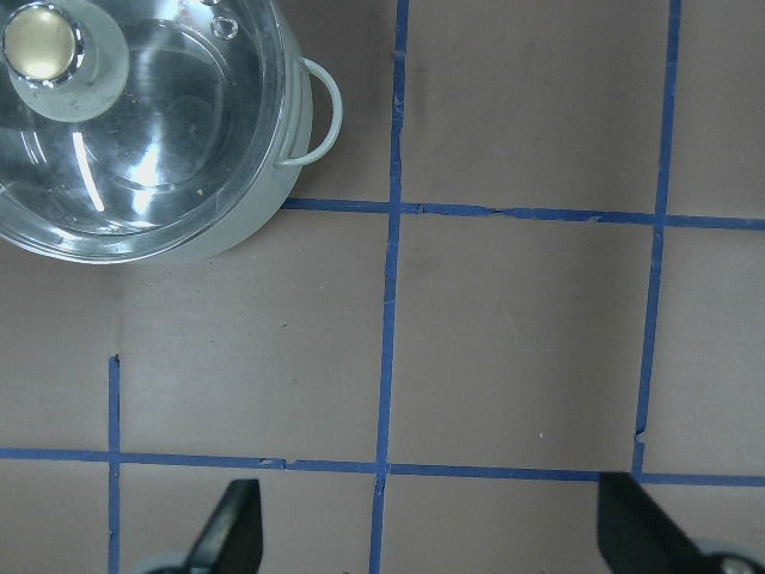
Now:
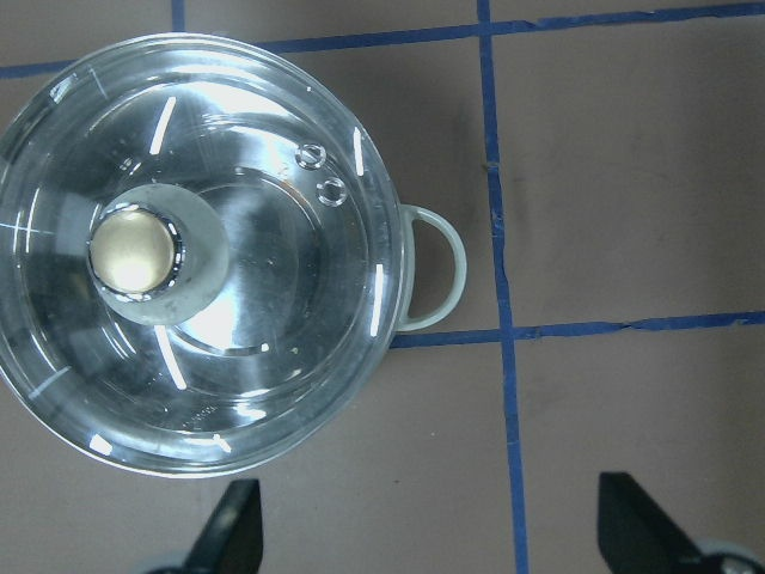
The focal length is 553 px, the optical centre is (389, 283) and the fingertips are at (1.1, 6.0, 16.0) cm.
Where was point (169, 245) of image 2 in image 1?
[71, 43]
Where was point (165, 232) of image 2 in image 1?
[70, 32]
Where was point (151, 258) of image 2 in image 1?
[55, 51]
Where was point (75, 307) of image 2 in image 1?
out of view
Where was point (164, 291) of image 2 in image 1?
[65, 82]
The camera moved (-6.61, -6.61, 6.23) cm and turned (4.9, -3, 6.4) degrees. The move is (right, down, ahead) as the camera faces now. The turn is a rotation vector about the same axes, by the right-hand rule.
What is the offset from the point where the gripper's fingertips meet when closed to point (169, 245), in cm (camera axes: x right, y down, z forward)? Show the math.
In image 1: (71, 43)
Lens distortion: small
Without the rotation = (71, 43) rotated by (-4.9, 3, -6.4) degrees = (96, 136)
Disparity in y = 136 - 245 = -109 px
Pixels from centre = 136 - 283 = -147 px
Depth = (focal length * move down - pixels from centre * move ahead) / disparity = (553 * (-6.61) - (-147) * 6.23) / (-109) = (-3655.33 - (-915.81)) / (-109) = -2739.52 / (-109) = 25.1 cm
Right of the camera = (x - centre x) * depth / focal length = (169 - 389) * 25.1 / 553 = -10.0 cm
Down from the camera = (y - centre y) * depth / focal length = (245 - 283) * 25.1 / 553 = -1.7 cm
Offset = (right, down, depth) - fingertips = (-10.0, -1.7, 25.1) - (1.1, 6.0, 16.0) = (-11.1, -7.7, 9.1) cm
Between the fingers? no
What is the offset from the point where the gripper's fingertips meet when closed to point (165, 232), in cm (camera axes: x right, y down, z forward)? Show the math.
In image 1: (70, 32)
Lens distortion: small
Without the rotation = (70, 32) rotated by (-4.9, 3, -6.4) degrees = (95, 126)
Disparity in y = 126 - 232 = -106 px
Pixels from centre = 126 - 283 = -157 px
Depth = (focal length * move down - pixels from centre * move ahead) / disparity = (553 * (-6.61) - (-157) * 6.23) / (-106) = (-3655.33 - (-978.11)) / (-106) = -2677.22 / (-106) = 25.3 cm
Right of the camera = (x - centre x) * depth / focal length = (165 - 389) * 25.3 / 553 = -10.2 cm
Down from the camera = (y - centre y) * depth / focal length = (232 - 283) * 25.3 / 553 = -2.3 cm
Offset = (right, down, depth) - fingertips = (-10.2, -2.3, 25.3) - (1.1, 6.0, 16.0) = (-11.3, -8.3, 9.3) cm
Between the fingers? no
